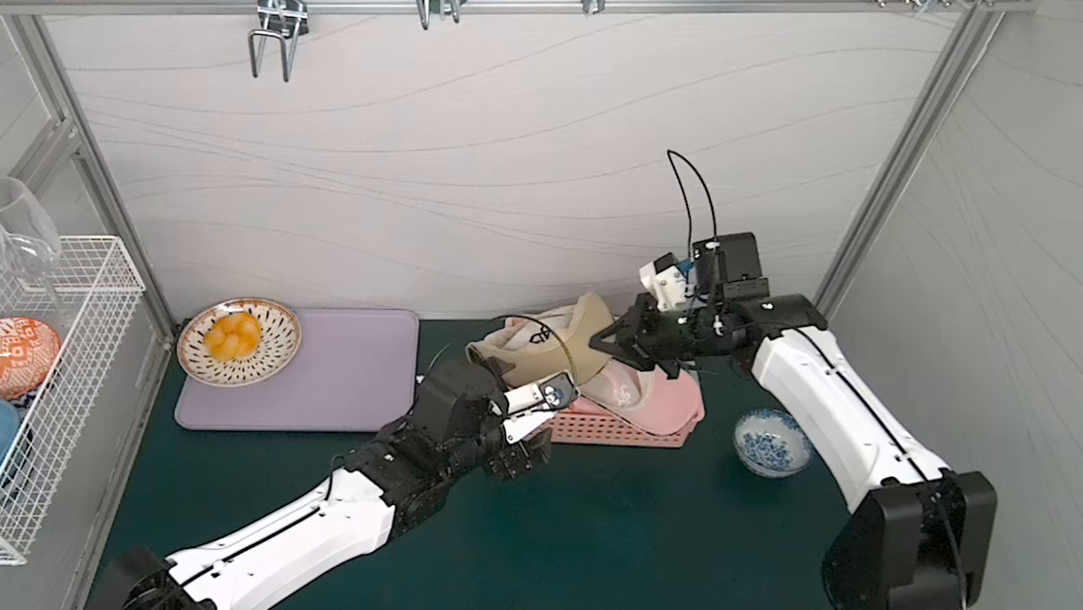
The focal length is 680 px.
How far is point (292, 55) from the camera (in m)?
0.78
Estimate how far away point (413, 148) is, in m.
0.98
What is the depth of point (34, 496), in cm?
61.5
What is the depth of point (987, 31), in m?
0.86
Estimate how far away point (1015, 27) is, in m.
0.84
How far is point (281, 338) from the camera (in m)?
1.19
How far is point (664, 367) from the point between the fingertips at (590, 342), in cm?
10.6
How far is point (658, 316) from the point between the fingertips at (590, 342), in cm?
11.4
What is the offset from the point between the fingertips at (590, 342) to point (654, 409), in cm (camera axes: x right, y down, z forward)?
11.9, 9.1, 13.0
